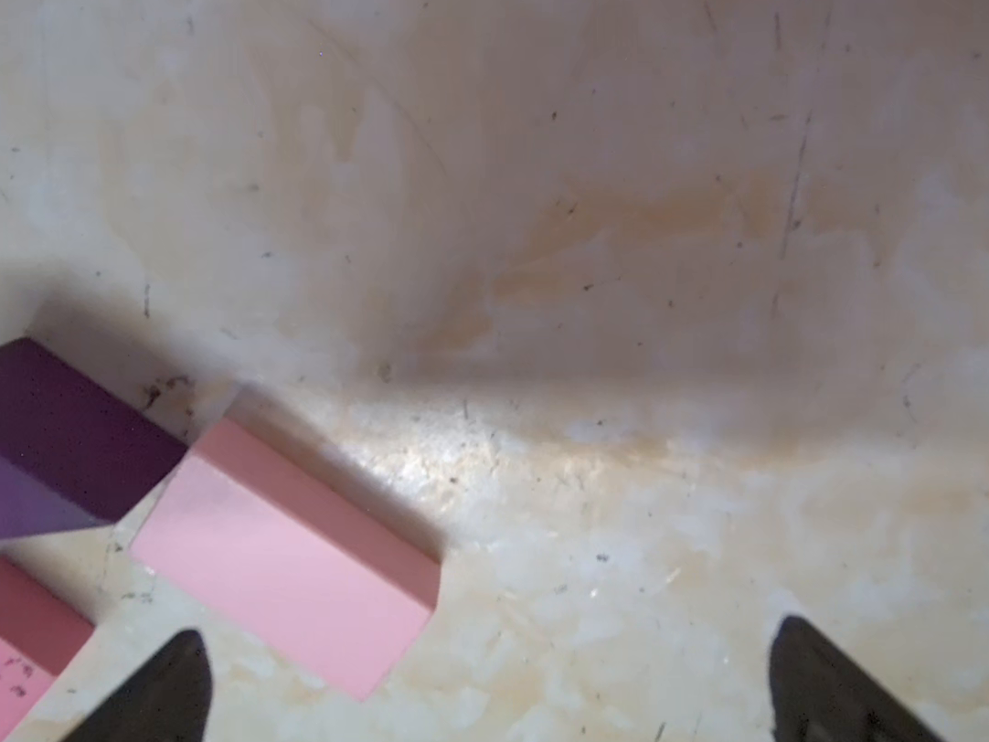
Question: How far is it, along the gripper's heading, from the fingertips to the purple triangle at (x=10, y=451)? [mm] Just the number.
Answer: 28

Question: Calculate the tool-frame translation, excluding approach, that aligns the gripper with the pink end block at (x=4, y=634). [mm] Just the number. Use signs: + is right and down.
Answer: [-106, 31]

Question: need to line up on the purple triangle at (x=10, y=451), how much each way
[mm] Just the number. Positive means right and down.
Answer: [-86, -19]

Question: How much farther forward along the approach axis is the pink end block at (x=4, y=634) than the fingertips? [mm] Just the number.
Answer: 31

